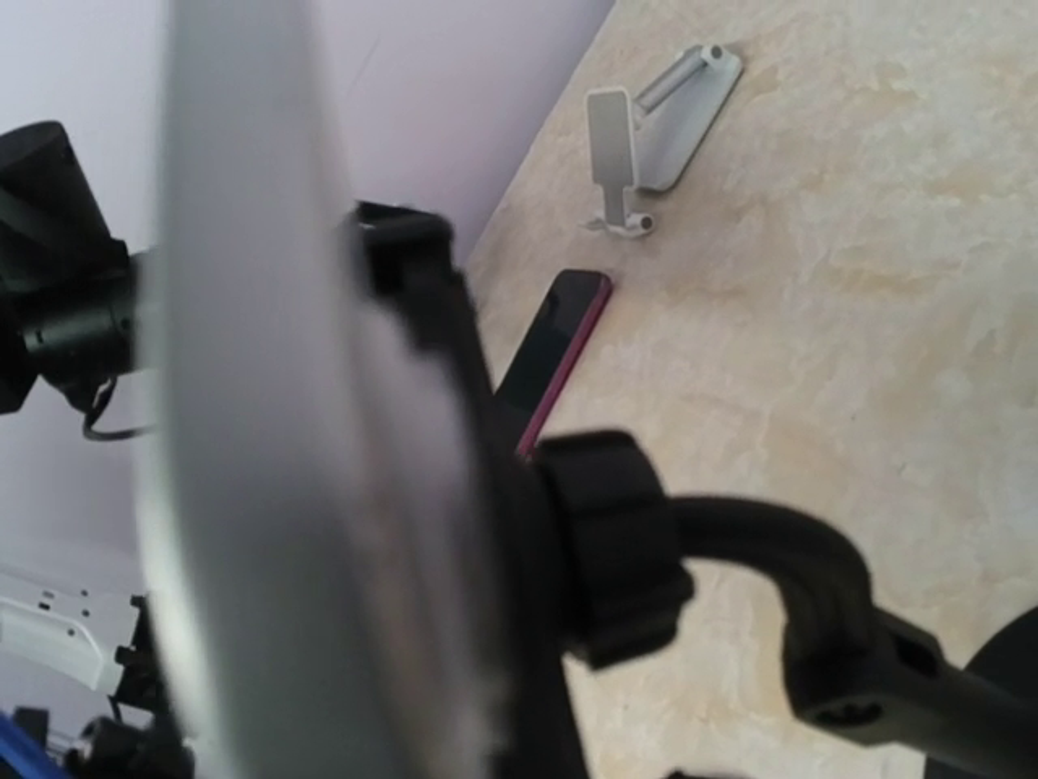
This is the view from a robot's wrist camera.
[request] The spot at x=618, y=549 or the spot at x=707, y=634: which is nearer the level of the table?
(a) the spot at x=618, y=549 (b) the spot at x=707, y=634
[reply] (b)
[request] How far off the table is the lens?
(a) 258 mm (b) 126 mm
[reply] (a)
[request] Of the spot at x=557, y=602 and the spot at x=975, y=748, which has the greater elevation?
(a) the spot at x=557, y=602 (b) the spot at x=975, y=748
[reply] (a)
